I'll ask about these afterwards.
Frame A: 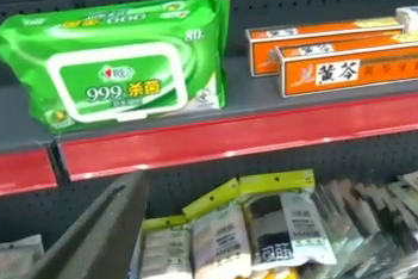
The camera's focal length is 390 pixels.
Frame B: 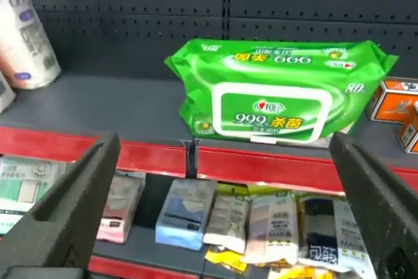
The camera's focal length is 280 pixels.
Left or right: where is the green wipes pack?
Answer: right
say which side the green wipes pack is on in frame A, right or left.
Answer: left
